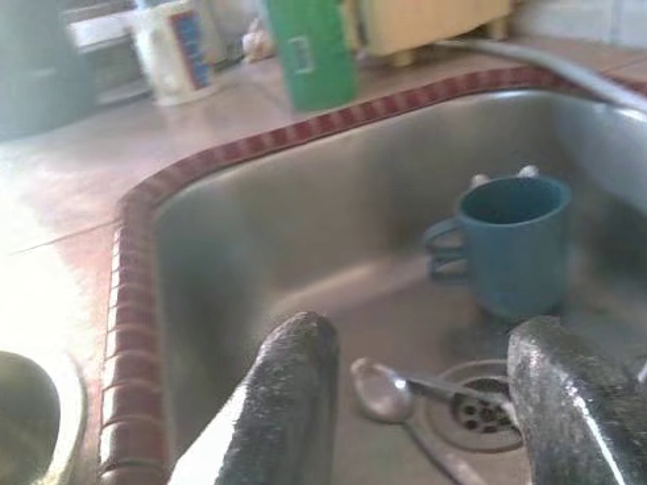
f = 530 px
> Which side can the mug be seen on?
right
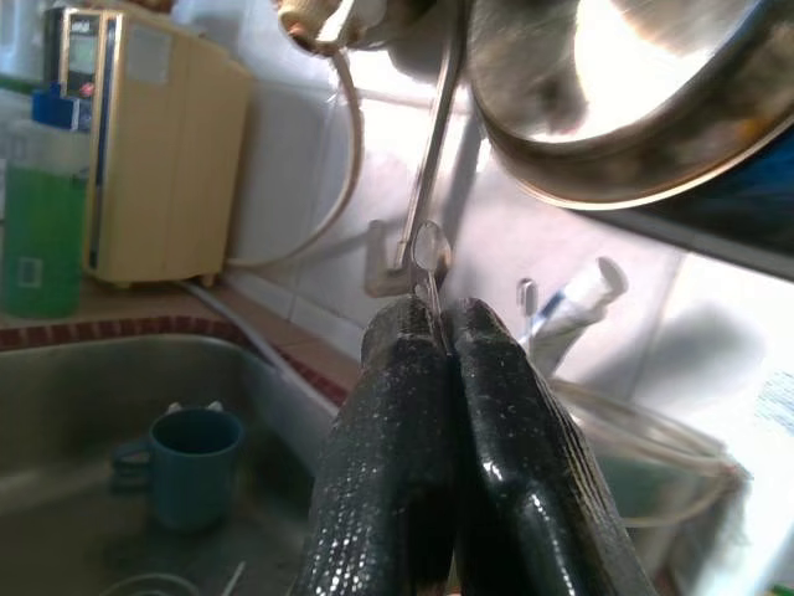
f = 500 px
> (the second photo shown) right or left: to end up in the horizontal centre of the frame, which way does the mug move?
right
